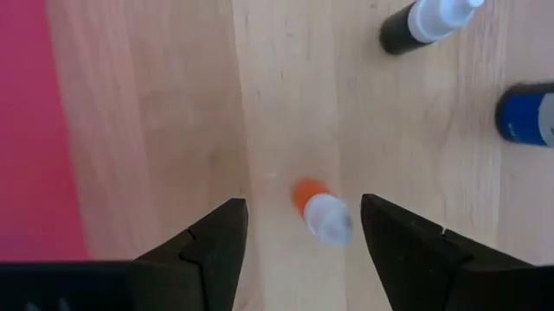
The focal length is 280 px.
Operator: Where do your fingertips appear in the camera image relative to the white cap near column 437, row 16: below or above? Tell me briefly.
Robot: In the camera image, the fingertips are below the white cap near column 437, row 16.
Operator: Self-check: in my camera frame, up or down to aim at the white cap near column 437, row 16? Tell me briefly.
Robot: Up, toward the white cap near column 437, row 16.
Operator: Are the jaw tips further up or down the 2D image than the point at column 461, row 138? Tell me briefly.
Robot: In the 2D image, the jaw tips appear further down.
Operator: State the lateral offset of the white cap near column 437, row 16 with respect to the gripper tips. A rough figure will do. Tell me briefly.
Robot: About 5 cm right, I think.
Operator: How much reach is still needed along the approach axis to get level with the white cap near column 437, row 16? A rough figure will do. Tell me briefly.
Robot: Roughly 2 cm.
